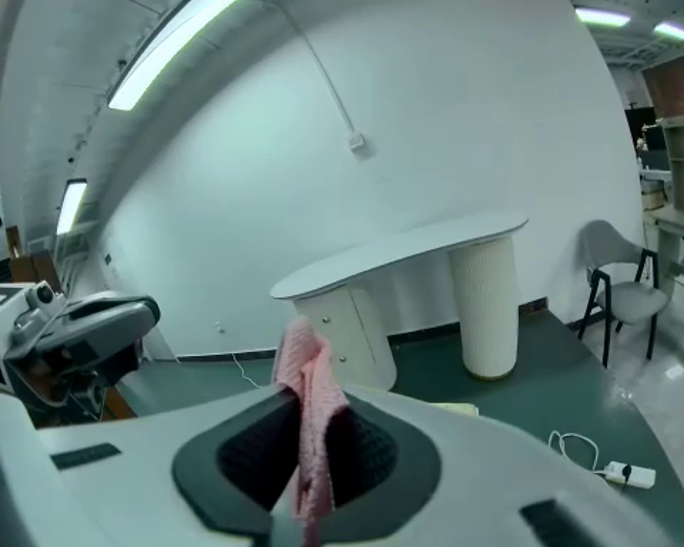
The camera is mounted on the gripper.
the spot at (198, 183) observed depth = 1431 mm
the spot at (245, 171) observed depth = 1332 mm
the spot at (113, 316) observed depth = 96 mm
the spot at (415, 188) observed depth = 1183 mm
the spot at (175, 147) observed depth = 1355 mm
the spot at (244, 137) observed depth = 1247 mm
